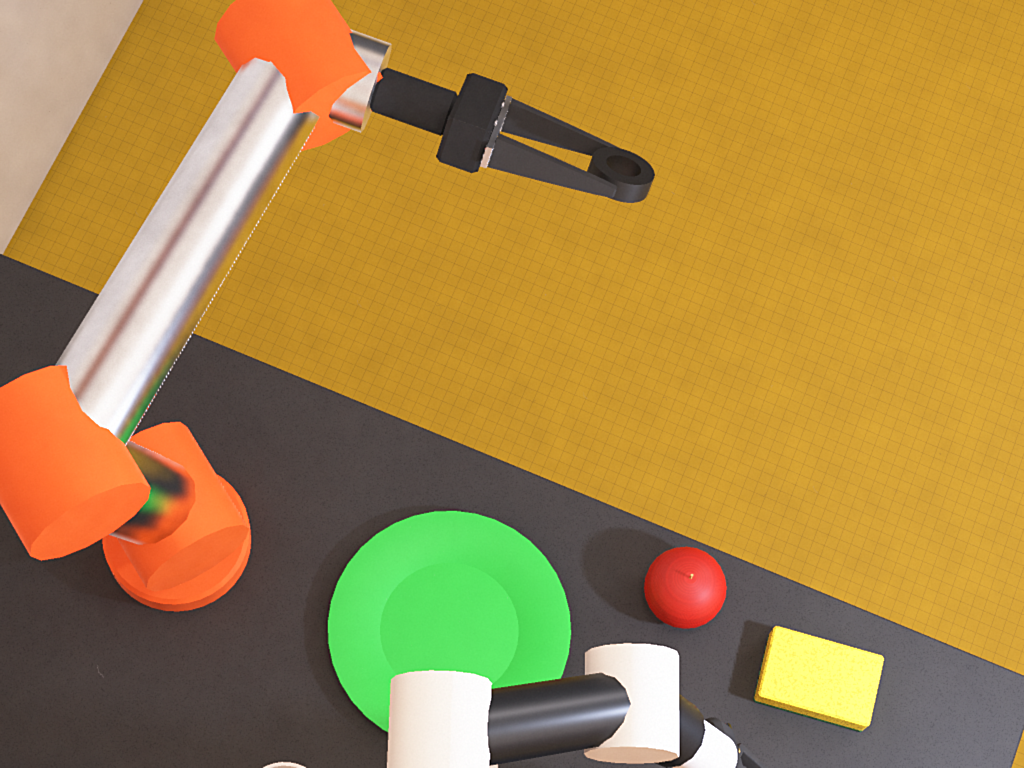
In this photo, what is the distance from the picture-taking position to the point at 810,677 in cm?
194.4

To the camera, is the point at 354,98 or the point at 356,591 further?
the point at 356,591

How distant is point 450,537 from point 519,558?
69mm

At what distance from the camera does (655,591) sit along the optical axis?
194.0 centimetres

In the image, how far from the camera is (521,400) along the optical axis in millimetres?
2901

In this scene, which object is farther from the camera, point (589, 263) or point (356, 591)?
point (589, 263)

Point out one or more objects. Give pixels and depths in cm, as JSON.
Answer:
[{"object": "plate", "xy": [446, 608], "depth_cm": 197.5}]

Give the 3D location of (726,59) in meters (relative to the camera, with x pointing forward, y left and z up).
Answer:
(3.108, -0.321, 0.485)

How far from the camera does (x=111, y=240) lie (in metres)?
2.95

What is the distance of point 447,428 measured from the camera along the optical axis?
2.88m

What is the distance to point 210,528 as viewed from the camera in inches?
71.75

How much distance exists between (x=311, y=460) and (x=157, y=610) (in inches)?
8.12

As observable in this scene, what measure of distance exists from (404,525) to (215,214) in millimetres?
428

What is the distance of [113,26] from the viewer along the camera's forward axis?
2998mm

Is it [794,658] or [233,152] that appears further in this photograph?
[794,658]

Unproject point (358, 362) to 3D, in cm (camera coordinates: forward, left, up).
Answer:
(290.7, 21.5, 3.0)

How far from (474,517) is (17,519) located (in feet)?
1.75

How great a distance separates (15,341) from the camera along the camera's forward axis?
2.05m
